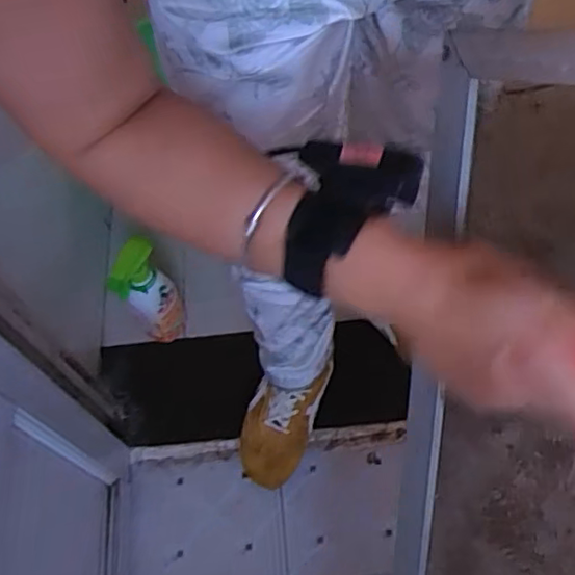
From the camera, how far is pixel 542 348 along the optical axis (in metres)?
0.302

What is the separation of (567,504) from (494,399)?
0.315ft

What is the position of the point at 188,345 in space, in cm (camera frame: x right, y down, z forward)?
(-17.7, 10.2, 115.4)

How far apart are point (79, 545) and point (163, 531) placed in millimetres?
157

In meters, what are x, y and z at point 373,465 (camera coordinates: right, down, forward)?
(0.130, 0.263, 0.970)

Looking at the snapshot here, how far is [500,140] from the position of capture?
14.61 inches

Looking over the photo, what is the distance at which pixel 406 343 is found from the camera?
0.986m

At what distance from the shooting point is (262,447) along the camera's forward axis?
934 mm

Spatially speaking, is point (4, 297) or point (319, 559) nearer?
point (4, 297)

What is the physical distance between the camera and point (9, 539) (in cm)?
61.9

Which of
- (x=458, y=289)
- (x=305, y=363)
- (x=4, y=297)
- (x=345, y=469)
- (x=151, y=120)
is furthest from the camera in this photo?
(x=345, y=469)

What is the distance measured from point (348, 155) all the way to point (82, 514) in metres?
0.635

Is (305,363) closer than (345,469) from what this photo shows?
Yes

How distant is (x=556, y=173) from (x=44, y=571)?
0.648m

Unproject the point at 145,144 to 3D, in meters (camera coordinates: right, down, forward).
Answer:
(-0.081, -0.082, 0.357)

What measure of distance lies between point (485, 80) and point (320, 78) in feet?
0.590

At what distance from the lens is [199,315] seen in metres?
1.106

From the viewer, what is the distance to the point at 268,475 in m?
0.916

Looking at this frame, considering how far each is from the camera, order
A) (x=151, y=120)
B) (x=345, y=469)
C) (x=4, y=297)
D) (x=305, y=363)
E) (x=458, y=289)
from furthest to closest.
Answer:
1. (x=345, y=469)
2. (x=305, y=363)
3. (x=4, y=297)
4. (x=151, y=120)
5. (x=458, y=289)

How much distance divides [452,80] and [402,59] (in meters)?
0.197

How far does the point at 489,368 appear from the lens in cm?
31.6

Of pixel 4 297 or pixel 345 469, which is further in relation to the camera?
pixel 345 469

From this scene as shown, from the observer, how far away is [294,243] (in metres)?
0.344
